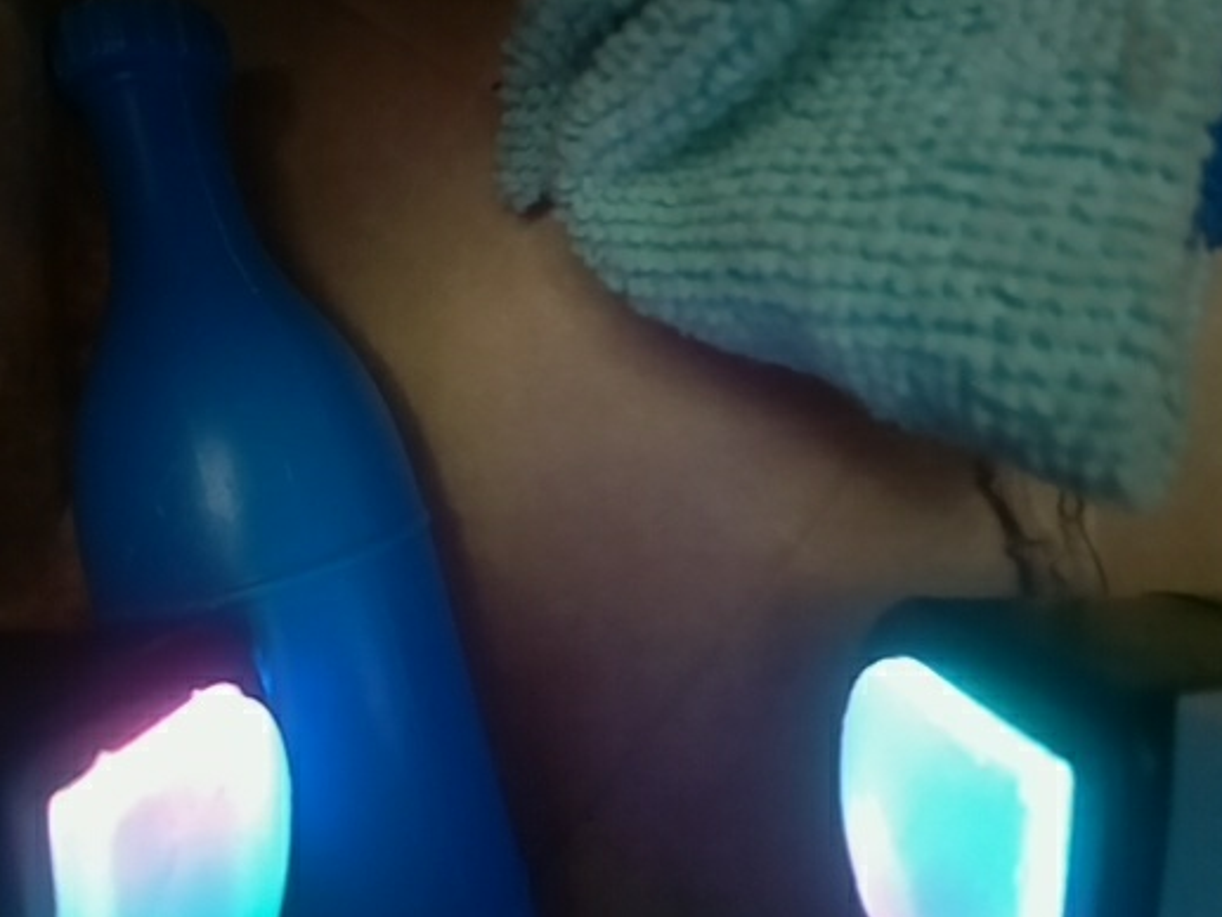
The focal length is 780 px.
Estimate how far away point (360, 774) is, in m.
0.077
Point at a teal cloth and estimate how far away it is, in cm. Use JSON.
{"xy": [923, 135], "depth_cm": 5.9}
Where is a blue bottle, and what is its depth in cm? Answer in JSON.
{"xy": [256, 511], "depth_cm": 7.7}
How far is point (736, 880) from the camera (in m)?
0.096
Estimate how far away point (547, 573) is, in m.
0.101
